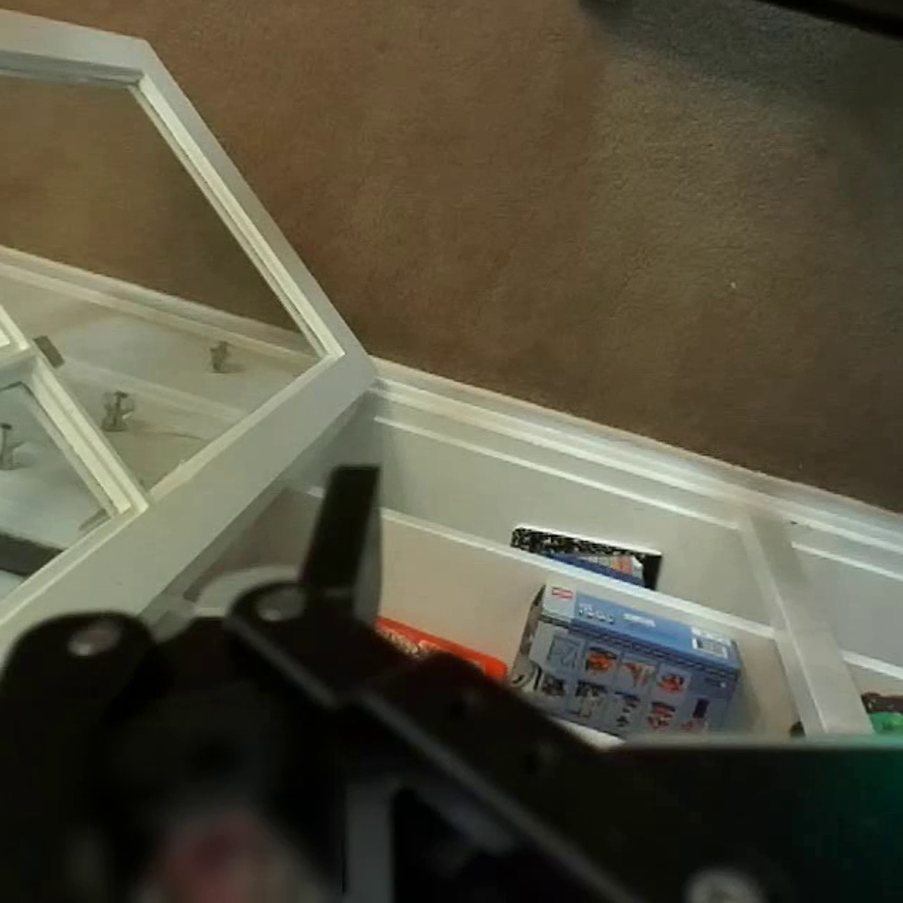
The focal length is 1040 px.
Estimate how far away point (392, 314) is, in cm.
140.8
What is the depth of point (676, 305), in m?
1.356
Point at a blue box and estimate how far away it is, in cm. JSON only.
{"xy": [629, 655], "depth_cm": 97.0}
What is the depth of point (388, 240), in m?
1.388
